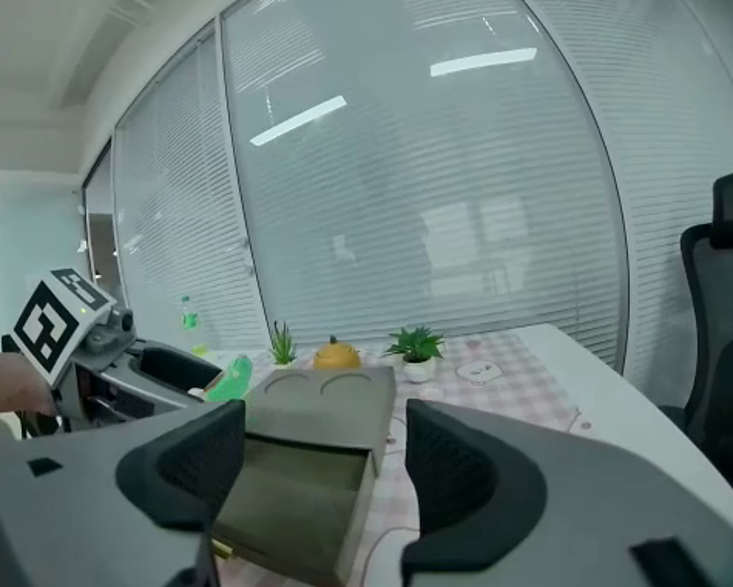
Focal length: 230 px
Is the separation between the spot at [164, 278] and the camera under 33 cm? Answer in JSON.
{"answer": false}
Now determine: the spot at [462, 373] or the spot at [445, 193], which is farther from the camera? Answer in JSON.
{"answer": "spot at [445, 193]"}
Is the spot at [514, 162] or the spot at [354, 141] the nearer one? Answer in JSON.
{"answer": "spot at [514, 162]"}
